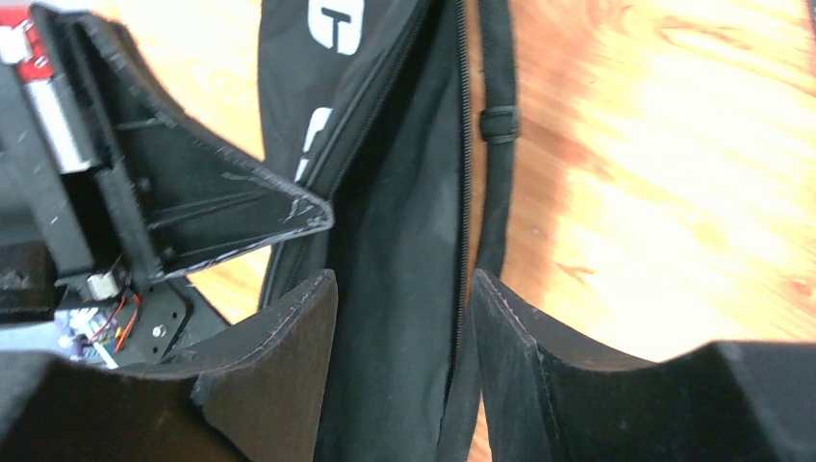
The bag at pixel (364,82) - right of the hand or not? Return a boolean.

False

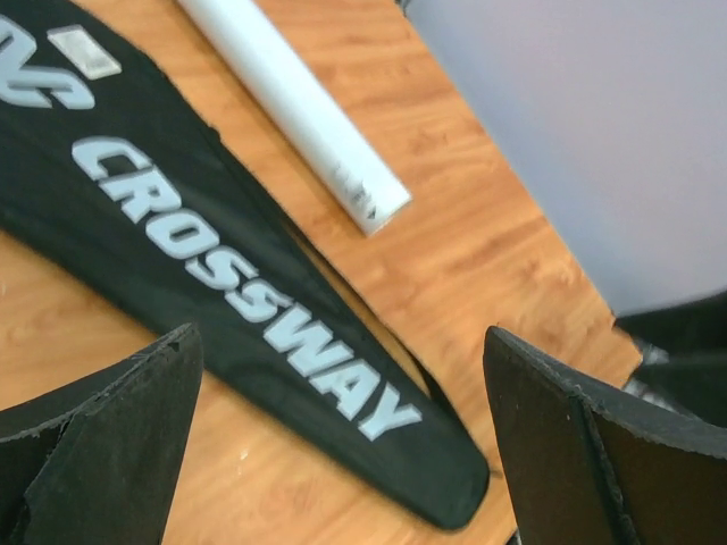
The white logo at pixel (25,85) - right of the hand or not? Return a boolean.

False

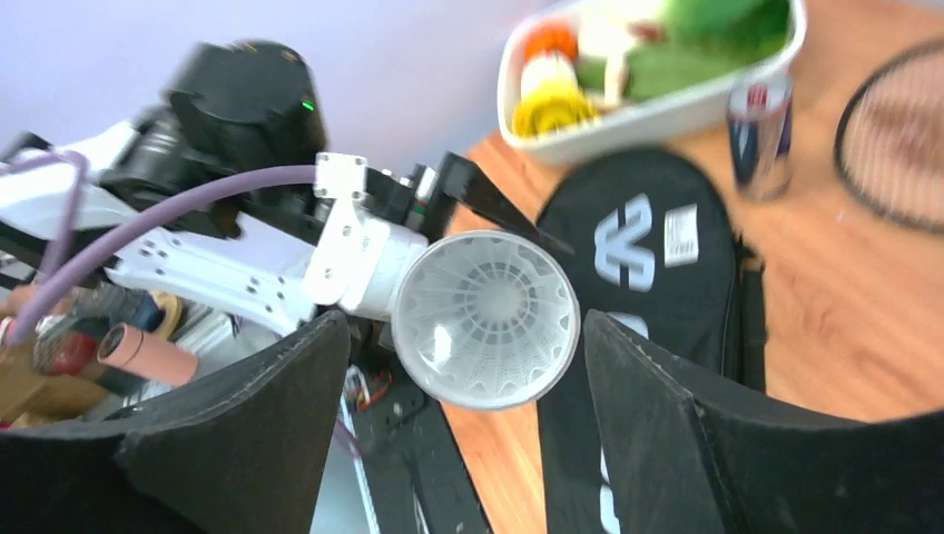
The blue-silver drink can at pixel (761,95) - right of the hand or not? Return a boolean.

True

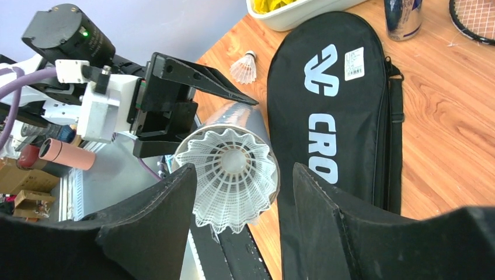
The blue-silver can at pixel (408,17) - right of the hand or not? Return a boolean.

True

